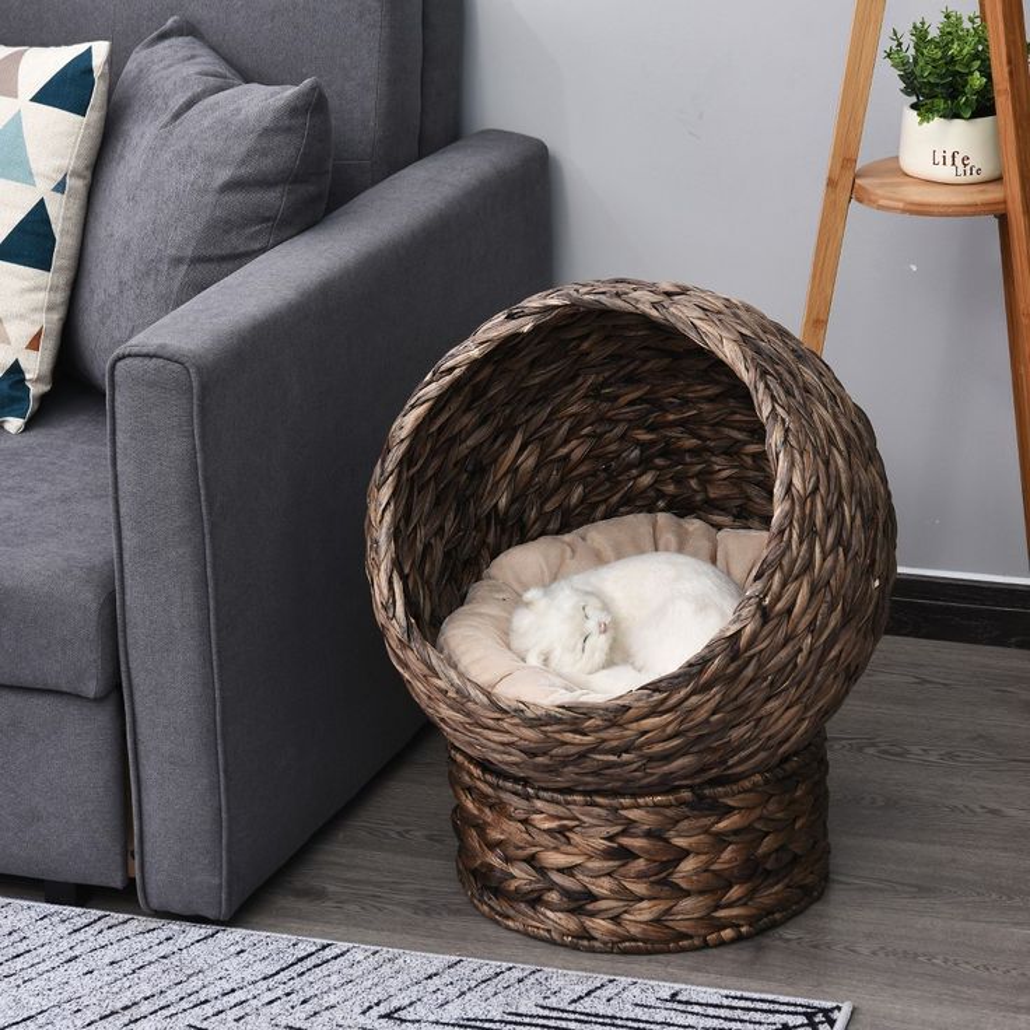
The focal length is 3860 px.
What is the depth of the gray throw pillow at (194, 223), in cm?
334.3
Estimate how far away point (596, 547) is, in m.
3.33
